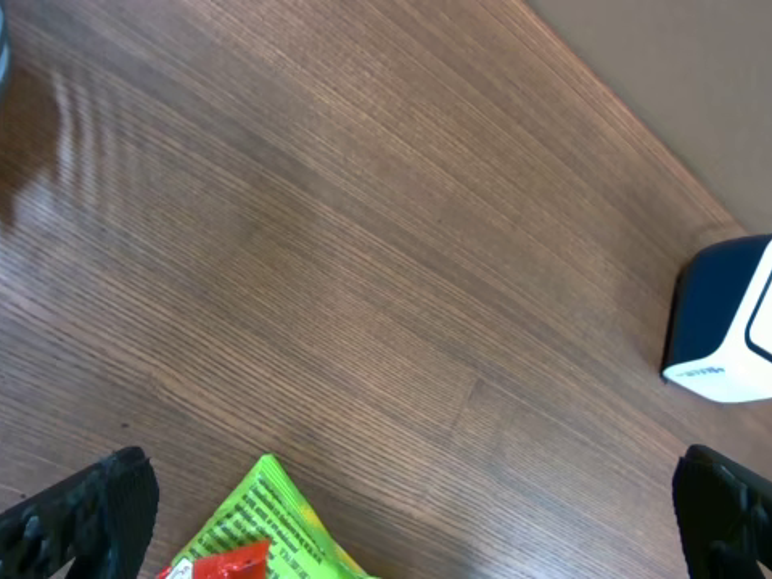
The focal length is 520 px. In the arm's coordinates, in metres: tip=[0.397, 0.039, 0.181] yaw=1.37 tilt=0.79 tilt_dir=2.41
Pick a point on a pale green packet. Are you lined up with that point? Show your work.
Pale green packet: pixel (264, 512)
Where the gripper would land if it went straight down: (239, 424)
Gap right in the image ≈ 0.008 m
Gap up in the image ≈ -0.036 m
Image right, in the arm's axes = (cos(yaw), sin(yaw)) = (cos(1.37), sin(1.37)) = (0.199, 0.980)
Image up, in the arm's axes = (-sin(yaw), cos(yaw)) = (-0.980, 0.199)
Move = gap right × image right + gap up × image up = 0.008 × (0.199, 0.980) + (-0.036) × (-0.980, 0.199) = (0.037, 0.001) m
New position = tip + move = (0.397, 0.039) + (0.037, 0.001) = (0.434, 0.040) m
Distance to move = √(0.037² + 0.001²) = 0.037 m
Lined up (within 0.02 m)? 0.037 ≥ 0.02, so no
